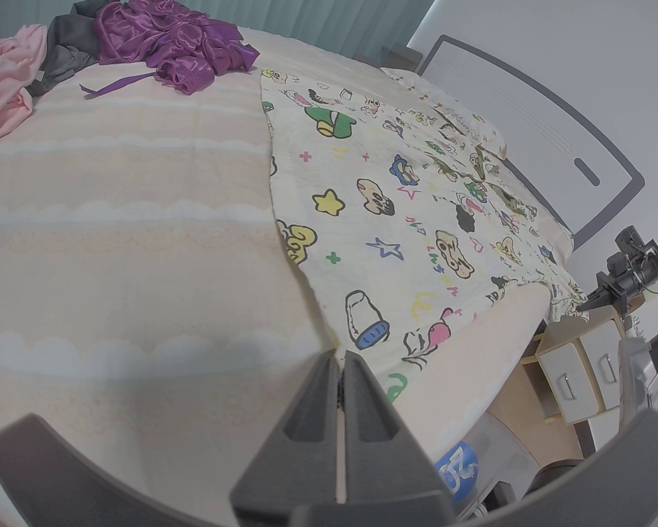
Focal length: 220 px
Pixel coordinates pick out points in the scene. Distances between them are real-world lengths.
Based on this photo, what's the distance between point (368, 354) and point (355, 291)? Just about 3.1 cm.
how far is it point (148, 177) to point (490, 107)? It comes to 147.5 cm.
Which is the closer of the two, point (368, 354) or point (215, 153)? Should be point (368, 354).
